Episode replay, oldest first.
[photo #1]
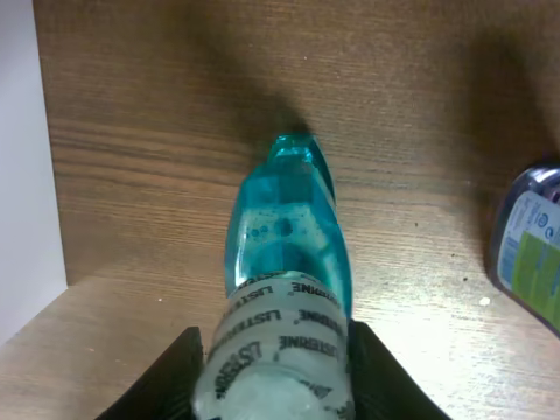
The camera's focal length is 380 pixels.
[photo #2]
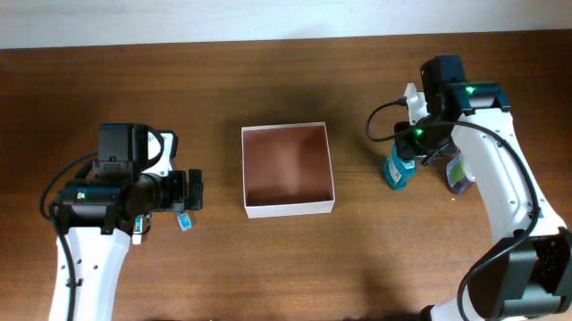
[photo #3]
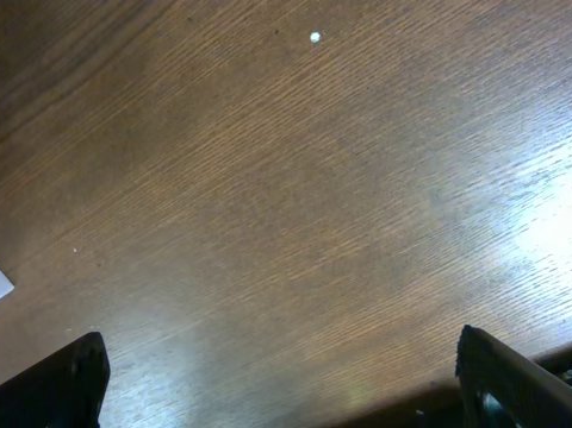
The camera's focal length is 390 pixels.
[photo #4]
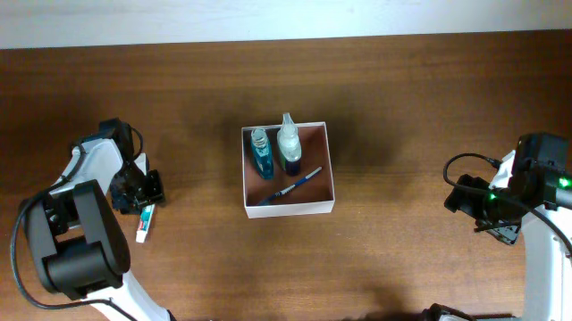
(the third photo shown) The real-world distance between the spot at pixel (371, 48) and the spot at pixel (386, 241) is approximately 0.117 meters.
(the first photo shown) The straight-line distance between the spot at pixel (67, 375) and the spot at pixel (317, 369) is 0.292 meters.
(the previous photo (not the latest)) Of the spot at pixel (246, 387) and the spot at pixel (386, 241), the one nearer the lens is the spot at pixel (386, 241).
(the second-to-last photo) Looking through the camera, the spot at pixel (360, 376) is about 0.284 meters away.
